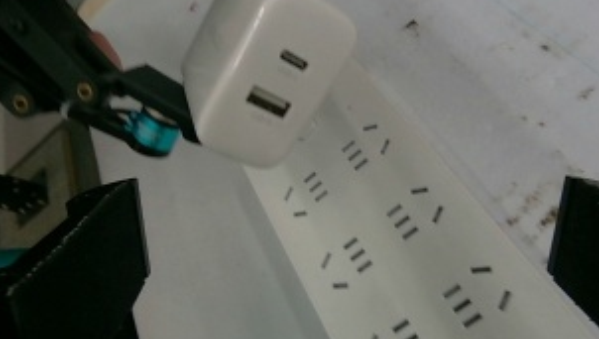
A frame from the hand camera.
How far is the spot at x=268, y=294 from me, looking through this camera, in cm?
24.5cm
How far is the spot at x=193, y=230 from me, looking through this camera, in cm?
28.9cm
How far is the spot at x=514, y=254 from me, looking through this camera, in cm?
16.4cm
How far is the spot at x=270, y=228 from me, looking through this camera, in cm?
25.8cm
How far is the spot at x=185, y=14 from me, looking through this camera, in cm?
37.9cm
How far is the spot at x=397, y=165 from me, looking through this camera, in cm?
20.0cm
